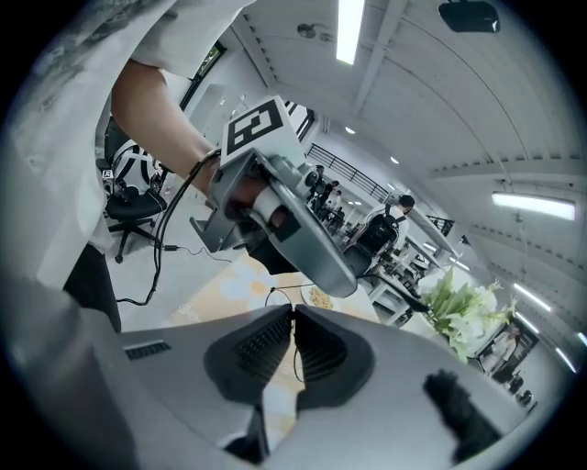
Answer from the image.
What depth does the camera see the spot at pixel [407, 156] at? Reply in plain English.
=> In camera coordinates, the spot at pixel [407, 156] has a depth of 2.027 meters.
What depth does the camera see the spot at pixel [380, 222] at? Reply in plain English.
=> In camera coordinates, the spot at pixel [380, 222] has a depth of 1.249 meters.
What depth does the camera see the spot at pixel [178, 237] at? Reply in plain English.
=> In camera coordinates, the spot at pixel [178, 237] has a depth of 1.198 meters.
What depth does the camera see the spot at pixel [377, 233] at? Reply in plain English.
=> In camera coordinates, the spot at pixel [377, 233] has a depth of 1.270 meters.
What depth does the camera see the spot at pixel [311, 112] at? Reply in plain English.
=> In camera coordinates, the spot at pixel [311, 112] has a depth of 4.326 meters.
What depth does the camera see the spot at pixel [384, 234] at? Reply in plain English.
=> In camera coordinates, the spot at pixel [384, 234] has a depth of 1.224 meters.
